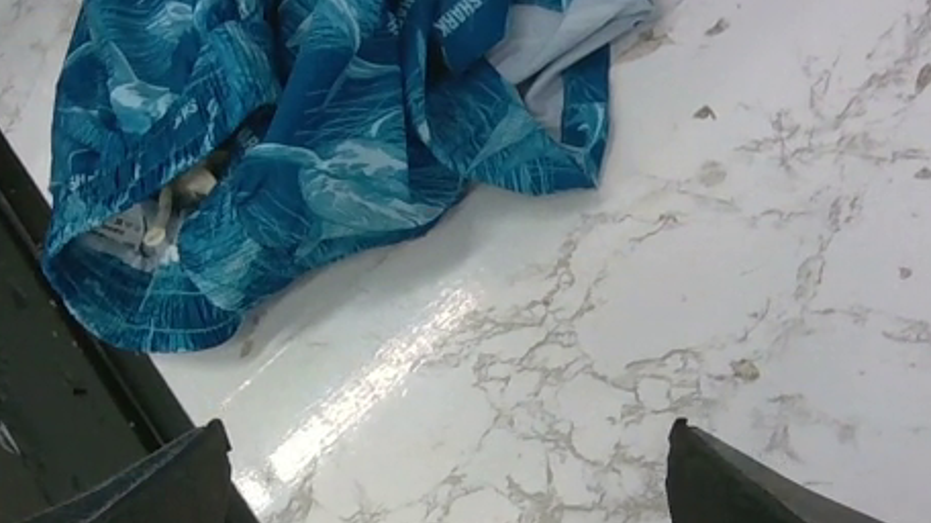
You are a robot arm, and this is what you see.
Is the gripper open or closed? The gripper is open.
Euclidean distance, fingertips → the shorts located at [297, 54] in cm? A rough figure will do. about 27 cm
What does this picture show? A crumpled blue garment with a wave-like print, which looks like a pair of shorts, lies on a white marble-patterned surface, with two dark gripper fingers at the bottom of the view.
